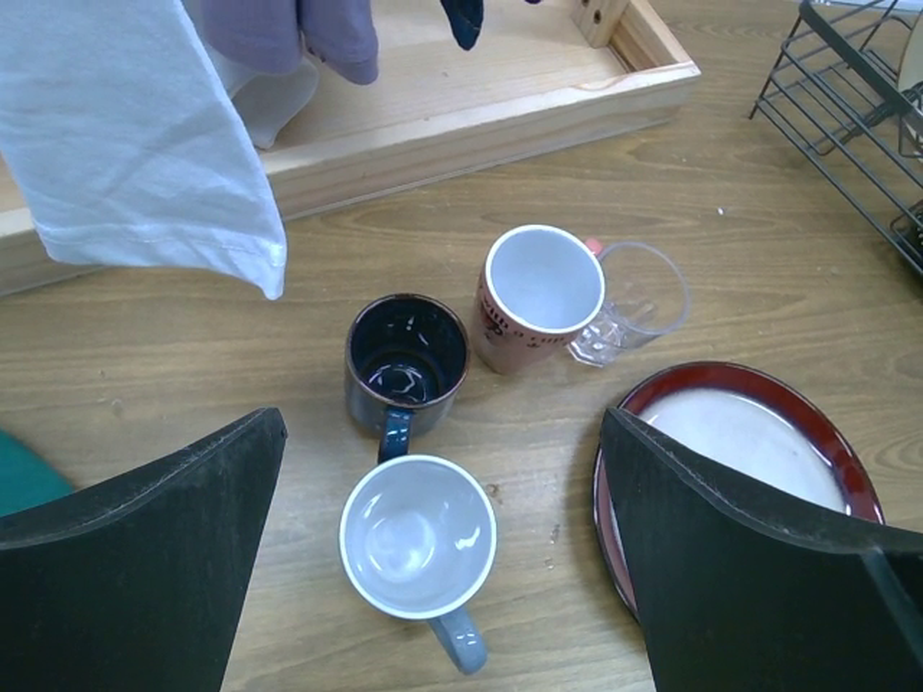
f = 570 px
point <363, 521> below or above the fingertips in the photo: below
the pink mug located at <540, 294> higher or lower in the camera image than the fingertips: higher
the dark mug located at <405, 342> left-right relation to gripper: left
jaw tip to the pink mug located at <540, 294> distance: 8.9 in
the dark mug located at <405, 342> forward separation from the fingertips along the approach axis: 5.4 in
